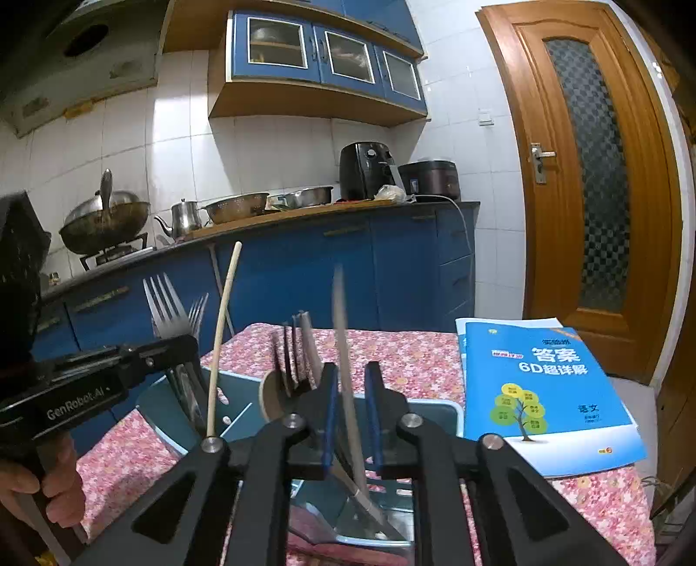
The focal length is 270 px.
depth separation pixel (384, 408) to pixel (466, 276): 118 cm
pixel (211, 136) depth: 84 cm
distance from camera to pixel (279, 93): 77 cm
